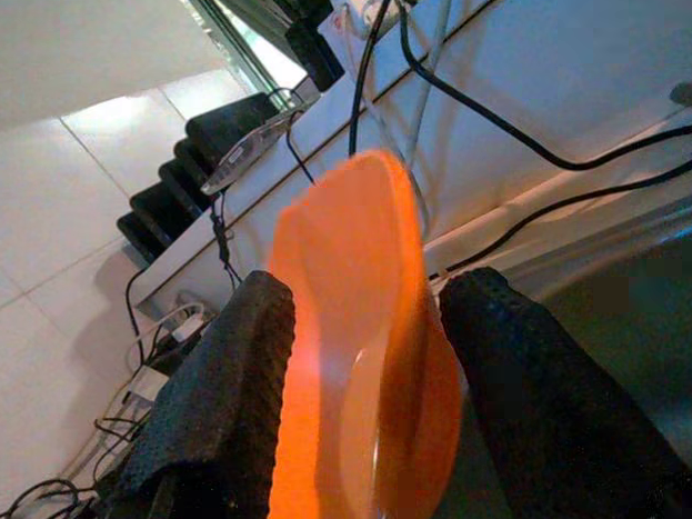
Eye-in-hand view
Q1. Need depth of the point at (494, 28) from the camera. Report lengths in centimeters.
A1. 35.9cm

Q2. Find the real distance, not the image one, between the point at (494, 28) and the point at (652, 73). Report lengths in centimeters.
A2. 12.3cm

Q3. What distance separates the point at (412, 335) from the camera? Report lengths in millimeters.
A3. 92mm

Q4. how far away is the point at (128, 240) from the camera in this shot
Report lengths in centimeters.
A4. 89.8cm

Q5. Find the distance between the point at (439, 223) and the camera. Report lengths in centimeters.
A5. 48.5cm

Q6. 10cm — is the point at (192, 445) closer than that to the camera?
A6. Yes

